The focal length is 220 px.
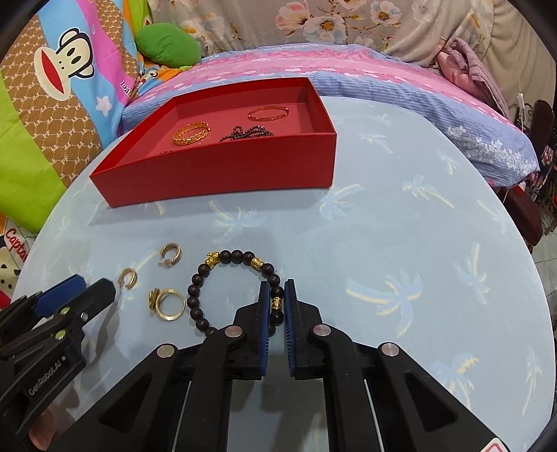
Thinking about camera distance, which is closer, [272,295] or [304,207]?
[272,295]

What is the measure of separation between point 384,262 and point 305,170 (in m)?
0.090

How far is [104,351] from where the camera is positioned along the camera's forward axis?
0.099 m

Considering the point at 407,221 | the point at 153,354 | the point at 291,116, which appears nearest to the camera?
the point at 153,354

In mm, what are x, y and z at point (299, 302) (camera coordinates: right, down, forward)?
(10, 35, 97)

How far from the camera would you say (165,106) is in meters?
0.292

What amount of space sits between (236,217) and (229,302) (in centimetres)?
6.8

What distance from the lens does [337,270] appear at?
0.131 meters

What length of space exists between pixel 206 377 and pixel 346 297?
0.091 metres

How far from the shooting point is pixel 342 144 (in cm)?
22.7

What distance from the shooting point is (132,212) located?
188 mm

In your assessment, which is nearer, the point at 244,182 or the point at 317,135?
the point at 317,135

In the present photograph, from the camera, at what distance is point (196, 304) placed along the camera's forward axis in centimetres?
12.1

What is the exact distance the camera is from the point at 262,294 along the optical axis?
103mm

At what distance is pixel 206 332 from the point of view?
110 millimetres

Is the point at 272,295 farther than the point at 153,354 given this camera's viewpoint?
Yes

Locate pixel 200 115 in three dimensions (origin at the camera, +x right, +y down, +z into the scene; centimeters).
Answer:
(-13.8, -20.0, 34.2)

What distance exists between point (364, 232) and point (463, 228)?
98 millimetres

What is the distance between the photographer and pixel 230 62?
0.630m

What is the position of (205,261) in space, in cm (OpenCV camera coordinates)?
(-4.9, 2.4, 14.0)

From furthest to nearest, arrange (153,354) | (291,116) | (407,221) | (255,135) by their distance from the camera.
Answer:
(291,116)
(255,135)
(407,221)
(153,354)

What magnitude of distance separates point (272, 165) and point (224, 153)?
1.46 inches

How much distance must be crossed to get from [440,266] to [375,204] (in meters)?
0.071
